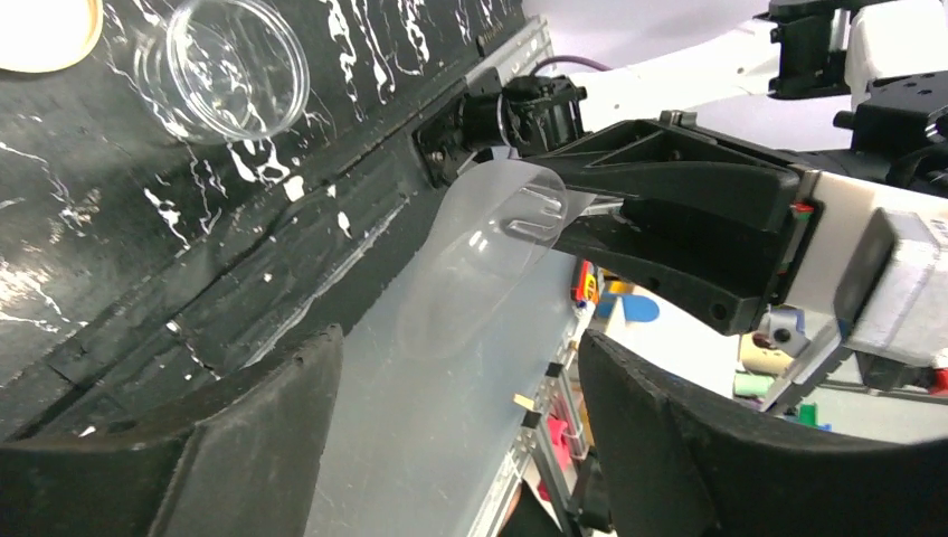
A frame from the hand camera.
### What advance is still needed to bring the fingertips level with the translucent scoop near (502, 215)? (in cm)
To be level with the translucent scoop near (502, 215), the gripper must still advance 6.1 cm.

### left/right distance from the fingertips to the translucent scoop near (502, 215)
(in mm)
The arm's lateral step to align the jaws with the translucent scoop near (502, 215) is 17 mm to the right.

